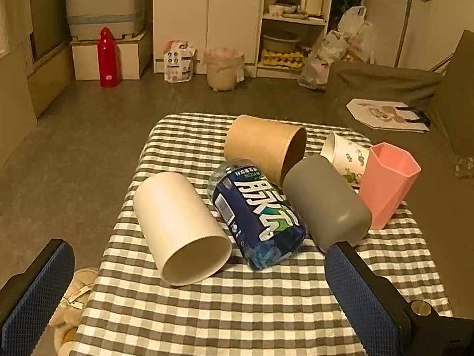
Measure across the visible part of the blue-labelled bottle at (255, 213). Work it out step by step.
Physical size ≈ 11.9 cm
Endpoints: (223, 163), (284, 258)
Apparent size = √((284 - 223)² + (258 - 163)²) = 113 px
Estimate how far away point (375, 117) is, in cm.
100.2
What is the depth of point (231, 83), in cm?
181.7
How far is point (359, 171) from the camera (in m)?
0.370
